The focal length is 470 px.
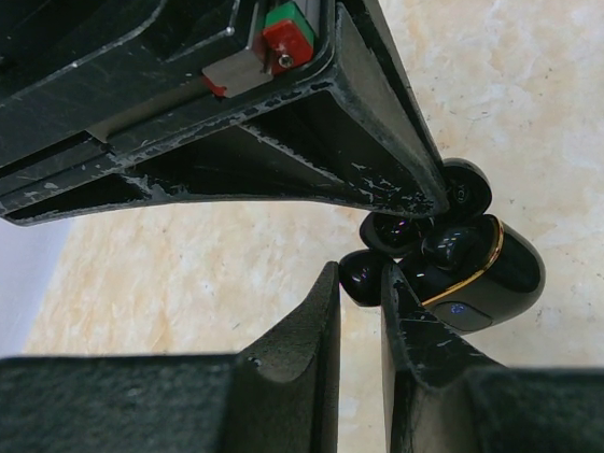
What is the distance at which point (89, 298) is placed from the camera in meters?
0.530

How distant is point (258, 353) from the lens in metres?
0.082

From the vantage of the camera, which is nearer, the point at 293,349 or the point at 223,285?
the point at 293,349

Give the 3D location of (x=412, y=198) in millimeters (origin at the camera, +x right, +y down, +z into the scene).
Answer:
(33, -8, 135)

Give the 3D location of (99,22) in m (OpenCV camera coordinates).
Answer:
(-0.031, -0.032, 0.076)

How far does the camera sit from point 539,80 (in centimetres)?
27.6

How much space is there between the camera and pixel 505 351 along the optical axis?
9.32 inches

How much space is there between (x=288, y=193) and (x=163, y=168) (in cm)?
3.4

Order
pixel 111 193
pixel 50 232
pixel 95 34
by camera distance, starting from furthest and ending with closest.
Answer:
pixel 50 232
pixel 111 193
pixel 95 34

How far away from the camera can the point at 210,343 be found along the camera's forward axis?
15.10 inches

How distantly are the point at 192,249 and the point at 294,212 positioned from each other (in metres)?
0.120

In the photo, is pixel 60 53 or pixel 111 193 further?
pixel 111 193

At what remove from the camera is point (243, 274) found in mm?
388

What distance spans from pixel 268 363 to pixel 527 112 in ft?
0.866

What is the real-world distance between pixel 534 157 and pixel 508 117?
1.41 inches

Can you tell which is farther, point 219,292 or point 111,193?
point 219,292

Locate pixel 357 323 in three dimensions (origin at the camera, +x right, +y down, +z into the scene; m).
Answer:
(0.037, 0.063, 0.302)

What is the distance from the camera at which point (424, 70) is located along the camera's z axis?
1.118ft

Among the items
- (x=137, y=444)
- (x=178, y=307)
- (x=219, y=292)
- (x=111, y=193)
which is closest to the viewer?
(x=137, y=444)

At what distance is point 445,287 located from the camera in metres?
0.138

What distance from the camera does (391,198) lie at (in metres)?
0.137

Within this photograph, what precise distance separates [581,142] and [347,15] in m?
0.217

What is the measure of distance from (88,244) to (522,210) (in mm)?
491
